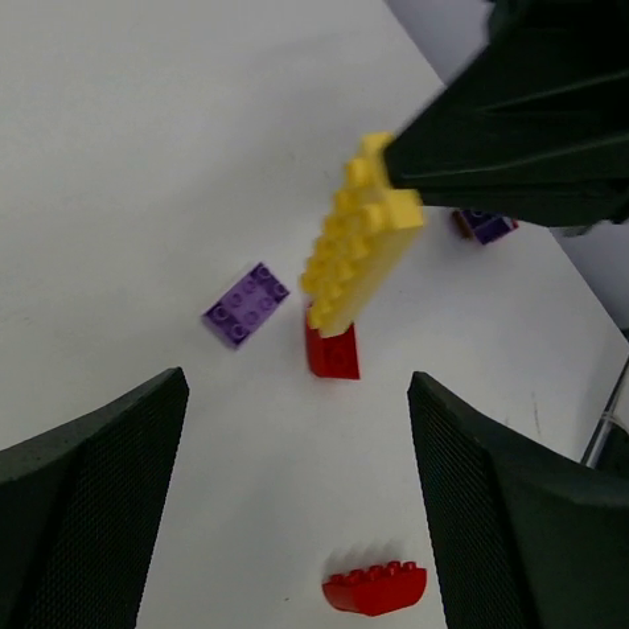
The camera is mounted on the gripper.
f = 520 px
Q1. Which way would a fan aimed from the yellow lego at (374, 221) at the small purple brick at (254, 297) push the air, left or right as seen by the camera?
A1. left

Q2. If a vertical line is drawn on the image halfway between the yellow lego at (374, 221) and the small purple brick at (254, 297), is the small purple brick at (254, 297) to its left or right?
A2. left

